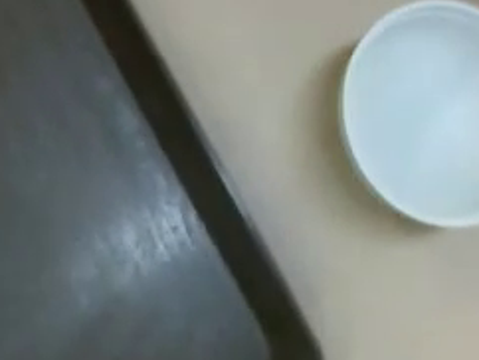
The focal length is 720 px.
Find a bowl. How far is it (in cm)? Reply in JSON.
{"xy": [444, 93], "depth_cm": 35.4}
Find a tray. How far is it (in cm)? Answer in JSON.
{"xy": [20, 279], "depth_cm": 34.6}
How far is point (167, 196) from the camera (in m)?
0.358
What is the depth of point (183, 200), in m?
0.359
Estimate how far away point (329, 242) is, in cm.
37.0
